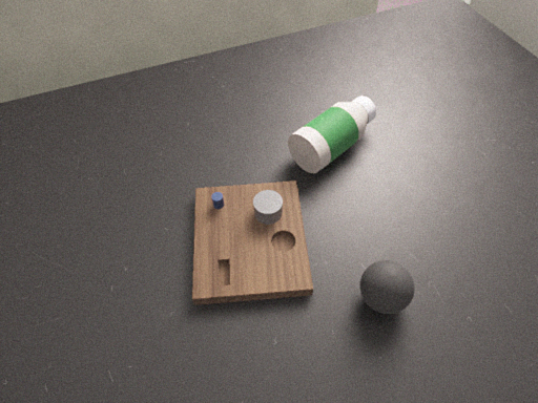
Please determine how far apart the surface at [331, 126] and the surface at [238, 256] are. approx. 16.0 cm
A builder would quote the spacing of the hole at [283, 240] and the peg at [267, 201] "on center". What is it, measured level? approx. 3.4 cm
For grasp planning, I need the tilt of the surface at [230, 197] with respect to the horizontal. approx. 0 degrees
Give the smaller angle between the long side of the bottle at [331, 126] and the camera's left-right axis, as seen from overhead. approx. 43 degrees
